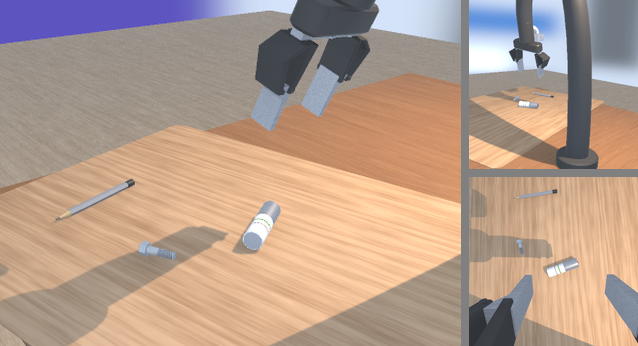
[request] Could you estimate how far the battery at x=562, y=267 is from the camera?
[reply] The depth is 22.2 centimetres.
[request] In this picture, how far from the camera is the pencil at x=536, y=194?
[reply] The camera is 25.0 centimetres from the pencil at x=536, y=194.
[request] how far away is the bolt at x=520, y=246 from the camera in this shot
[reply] Looks like 25.1 centimetres.
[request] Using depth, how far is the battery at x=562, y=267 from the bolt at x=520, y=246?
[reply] I'd say 11.6 centimetres.
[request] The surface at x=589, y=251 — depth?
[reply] 23.4 centimetres.
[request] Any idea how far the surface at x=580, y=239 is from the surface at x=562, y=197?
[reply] About 11.7 centimetres.
